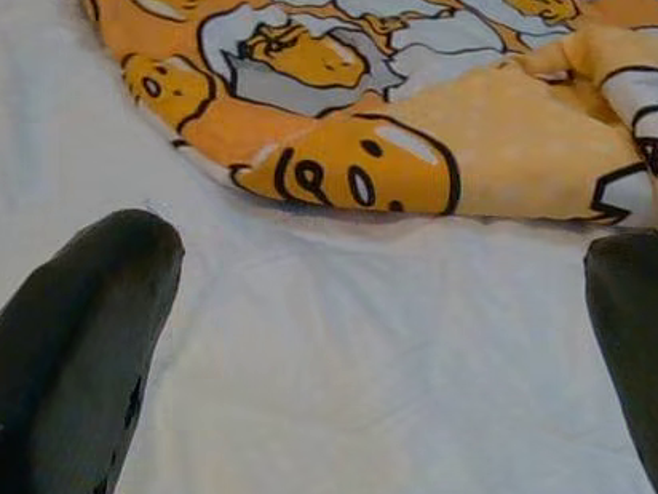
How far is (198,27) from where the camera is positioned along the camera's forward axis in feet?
1.73

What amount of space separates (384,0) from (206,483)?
559mm

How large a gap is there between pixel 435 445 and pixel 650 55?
297 millimetres

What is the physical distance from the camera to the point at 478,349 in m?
0.30

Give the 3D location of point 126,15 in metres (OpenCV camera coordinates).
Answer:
(-0.170, -0.194, 0.532)

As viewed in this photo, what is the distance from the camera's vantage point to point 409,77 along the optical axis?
51.2cm

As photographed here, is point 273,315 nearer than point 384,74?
Yes

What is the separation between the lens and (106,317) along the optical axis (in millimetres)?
75

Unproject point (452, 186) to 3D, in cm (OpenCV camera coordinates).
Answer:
(6.8, -3.4, 35.6)

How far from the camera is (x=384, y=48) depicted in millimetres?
550

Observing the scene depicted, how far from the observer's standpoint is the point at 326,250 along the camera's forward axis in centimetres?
33.9

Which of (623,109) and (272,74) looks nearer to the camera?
(623,109)

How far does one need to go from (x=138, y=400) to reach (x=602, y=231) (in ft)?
1.08

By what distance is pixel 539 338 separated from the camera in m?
0.31

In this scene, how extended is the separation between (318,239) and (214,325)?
80 millimetres

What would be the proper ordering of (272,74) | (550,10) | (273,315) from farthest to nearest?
(550,10)
(272,74)
(273,315)

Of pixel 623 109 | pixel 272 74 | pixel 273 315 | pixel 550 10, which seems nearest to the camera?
pixel 273 315

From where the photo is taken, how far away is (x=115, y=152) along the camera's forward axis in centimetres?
39.4

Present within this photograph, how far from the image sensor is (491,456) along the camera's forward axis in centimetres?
25.7

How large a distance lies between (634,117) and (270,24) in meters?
0.32

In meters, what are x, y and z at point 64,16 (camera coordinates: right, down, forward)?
(-0.232, -0.202, 0.555)

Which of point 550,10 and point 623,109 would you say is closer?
point 623,109

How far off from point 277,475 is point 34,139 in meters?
0.27
